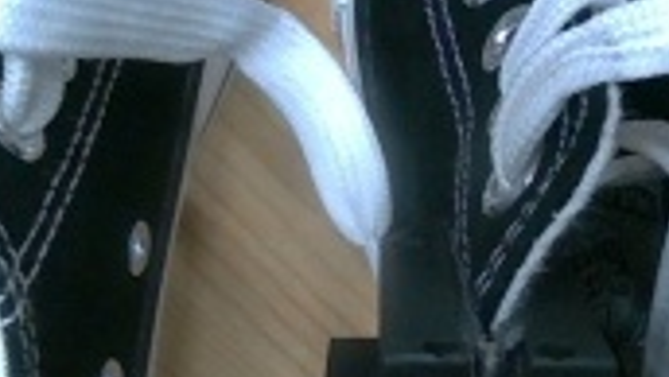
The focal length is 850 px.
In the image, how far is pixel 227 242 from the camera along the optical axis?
175mm

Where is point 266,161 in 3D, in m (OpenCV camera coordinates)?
(-0.014, -0.005, 0.181)

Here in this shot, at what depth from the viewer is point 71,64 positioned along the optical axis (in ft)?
0.37

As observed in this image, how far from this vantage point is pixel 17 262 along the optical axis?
0.10 meters

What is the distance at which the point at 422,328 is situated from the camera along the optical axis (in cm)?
8.3

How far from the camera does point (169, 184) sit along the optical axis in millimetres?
144

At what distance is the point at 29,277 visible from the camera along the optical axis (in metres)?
0.10

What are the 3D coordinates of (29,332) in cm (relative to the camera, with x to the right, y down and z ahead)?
(-3.5, 1.7, 9.8)

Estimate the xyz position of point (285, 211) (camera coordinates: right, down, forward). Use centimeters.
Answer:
(-1.0, 0.5, 17.7)

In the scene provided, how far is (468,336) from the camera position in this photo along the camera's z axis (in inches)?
3.27

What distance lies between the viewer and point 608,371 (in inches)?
2.97

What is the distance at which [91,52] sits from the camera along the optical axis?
0.10 meters
